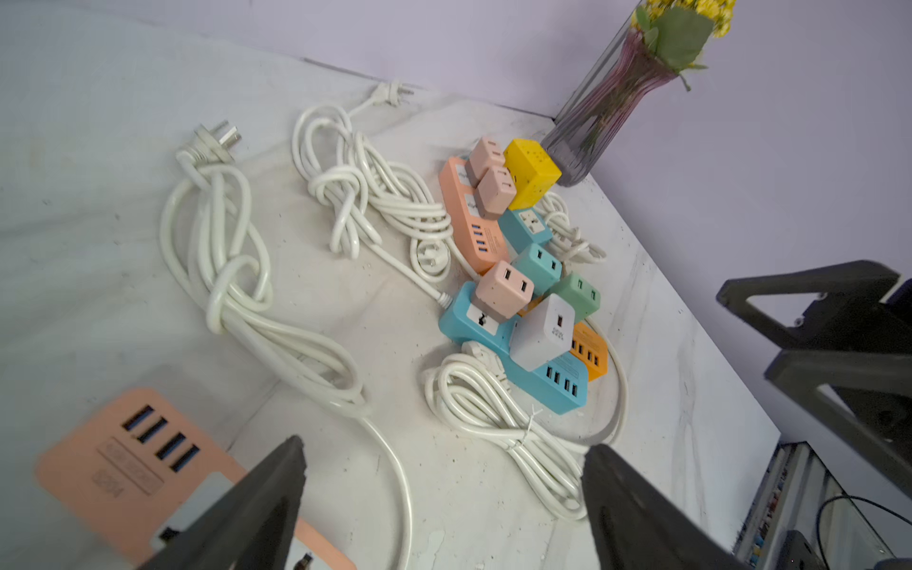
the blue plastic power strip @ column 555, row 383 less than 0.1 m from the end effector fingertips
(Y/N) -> N
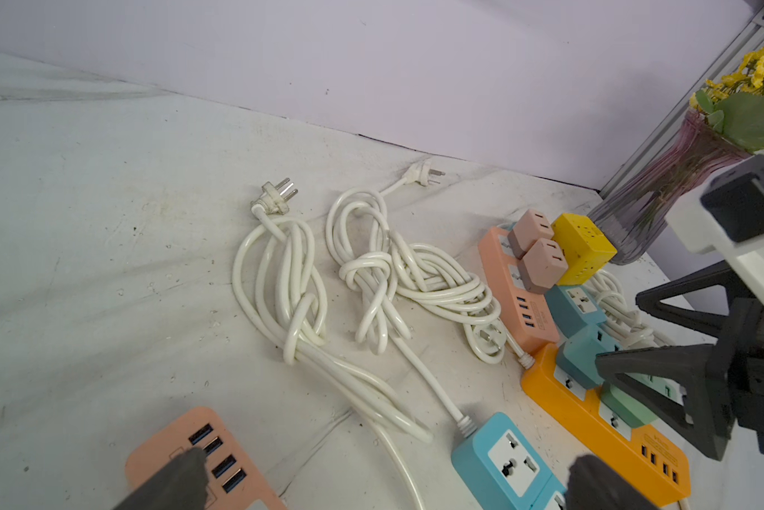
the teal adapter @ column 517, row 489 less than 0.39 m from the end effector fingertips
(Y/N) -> Y
